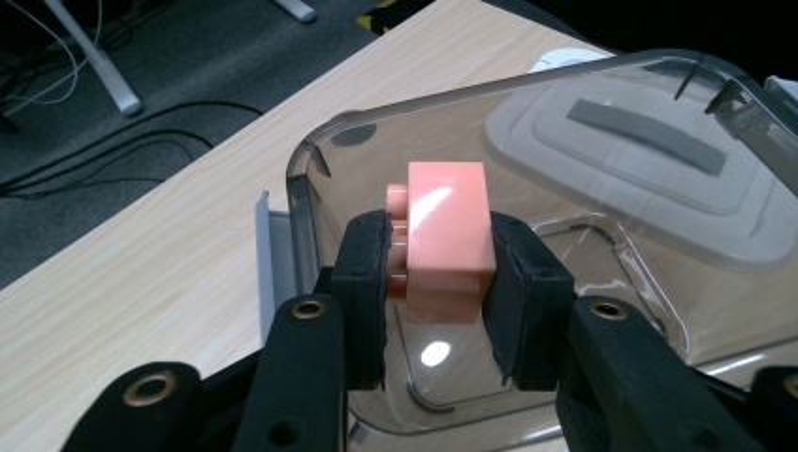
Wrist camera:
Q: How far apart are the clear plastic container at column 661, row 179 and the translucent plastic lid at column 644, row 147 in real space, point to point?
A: 3.4 centimeters
